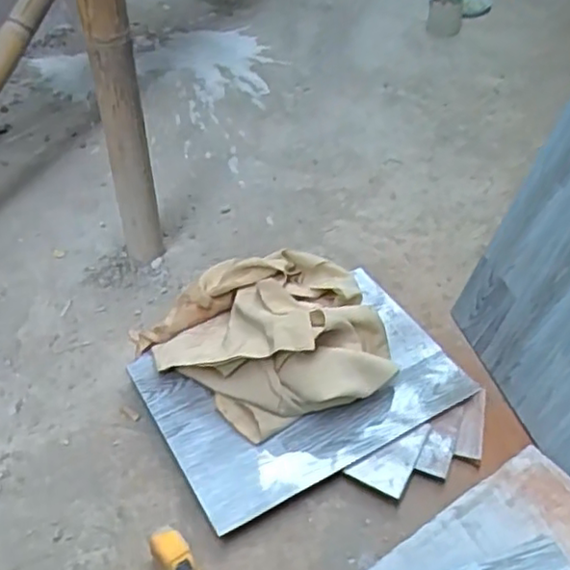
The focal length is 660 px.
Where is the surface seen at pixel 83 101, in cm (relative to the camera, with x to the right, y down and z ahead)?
(-46.4, -42.2, 151.7)

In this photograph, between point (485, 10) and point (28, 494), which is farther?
point (485, 10)

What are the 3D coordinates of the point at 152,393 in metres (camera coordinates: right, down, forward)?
(-0.176, 0.144, 0.887)

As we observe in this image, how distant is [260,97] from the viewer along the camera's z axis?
1.63 meters

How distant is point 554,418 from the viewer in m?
0.86

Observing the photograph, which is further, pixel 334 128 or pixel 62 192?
pixel 334 128

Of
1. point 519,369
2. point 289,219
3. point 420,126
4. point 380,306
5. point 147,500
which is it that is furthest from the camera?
point 420,126

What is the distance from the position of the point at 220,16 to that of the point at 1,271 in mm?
1251

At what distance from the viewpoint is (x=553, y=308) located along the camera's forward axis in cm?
86.4

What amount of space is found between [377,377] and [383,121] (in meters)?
0.86

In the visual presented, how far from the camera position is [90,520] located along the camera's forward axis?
0.80m

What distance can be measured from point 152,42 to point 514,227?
4.101ft

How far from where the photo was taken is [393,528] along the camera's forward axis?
31.26 inches

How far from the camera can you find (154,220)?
1060mm

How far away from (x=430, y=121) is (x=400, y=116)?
0.08m

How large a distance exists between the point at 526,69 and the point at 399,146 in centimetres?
59.9

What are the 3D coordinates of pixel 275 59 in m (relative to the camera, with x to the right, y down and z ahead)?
(-0.026, -0.631, 1.833)

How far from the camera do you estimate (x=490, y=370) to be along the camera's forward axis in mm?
971

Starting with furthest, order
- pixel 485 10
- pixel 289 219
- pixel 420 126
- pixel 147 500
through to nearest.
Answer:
pixel 485 10 > pixel 420 126 > pixel 289 219 > pixel 147 500

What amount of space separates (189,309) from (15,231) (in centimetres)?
46.3

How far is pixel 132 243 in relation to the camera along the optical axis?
3.579 feet

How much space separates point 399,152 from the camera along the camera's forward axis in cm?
143.3

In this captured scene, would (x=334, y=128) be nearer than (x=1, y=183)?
No
